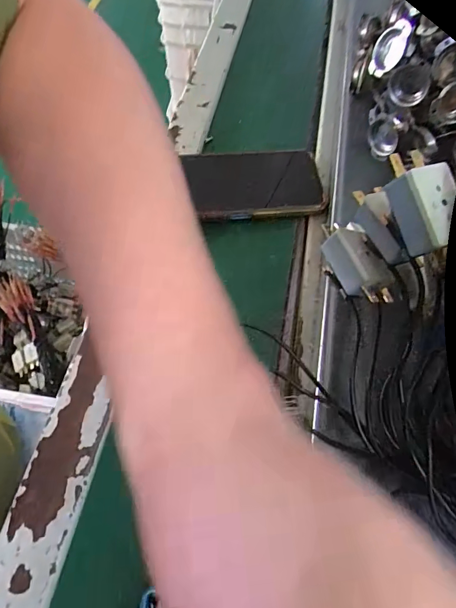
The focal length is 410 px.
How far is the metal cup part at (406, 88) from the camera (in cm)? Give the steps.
Opposite edges: (387, 83), (430, 83)
Physical span ≈ 3.2 cm
Span in the image = 430 - 387 = 43 px
Depth = focal length * physical span / span in the image = 410 * 3.2 / 43 = 30.5 cm
